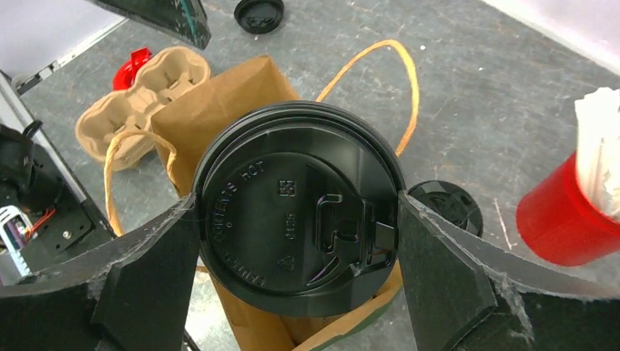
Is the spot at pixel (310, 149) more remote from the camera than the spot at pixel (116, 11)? no
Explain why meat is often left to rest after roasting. Resting helps the meat hold on to its juices when it is sliced.
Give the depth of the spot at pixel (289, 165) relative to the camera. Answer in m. 0.144 m
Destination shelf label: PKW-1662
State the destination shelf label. The destination shelf label is PKW-1662.
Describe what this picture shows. A gripper holds a cup with a black lid over an open brown paper bag on a gray surface, with loose black lids, a cardboard drink carrier and a red container nearby.
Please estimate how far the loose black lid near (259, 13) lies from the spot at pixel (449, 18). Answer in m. 0.337 m
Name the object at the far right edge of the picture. A red container holding white items
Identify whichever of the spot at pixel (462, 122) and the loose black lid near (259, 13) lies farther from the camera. the loose black lid near (259, 13)
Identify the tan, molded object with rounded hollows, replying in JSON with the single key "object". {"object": "drink carrier"}
